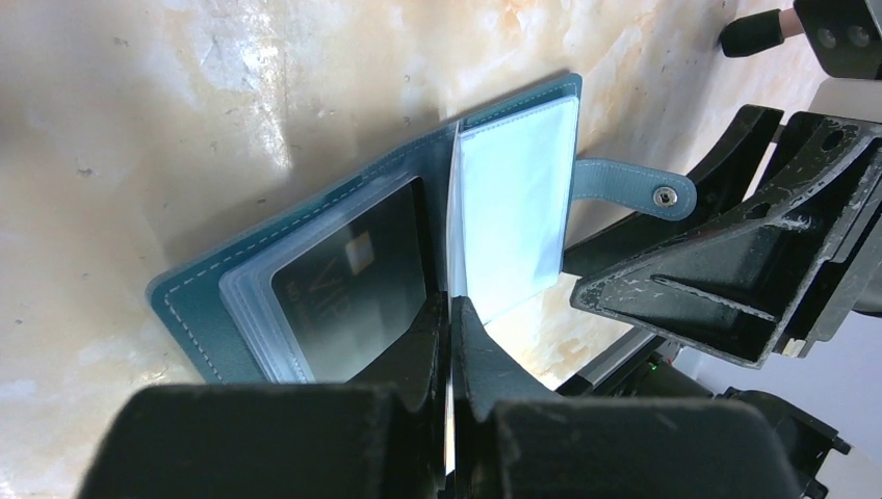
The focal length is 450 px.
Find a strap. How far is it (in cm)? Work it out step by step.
Position in the image: (653, 191)
Endpoints: (630, 206), (638, 167)
Size in the image = sqrt((638 - 630)**2 + (206 - 167)**2) = 40 px
True size ~ 1.8 cm
Distance = focal length * true size / size in the image = 450 * 1.8 / 40 = 20.2 cm
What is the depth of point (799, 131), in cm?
19.4
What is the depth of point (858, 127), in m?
0.156
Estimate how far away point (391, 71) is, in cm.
12.3
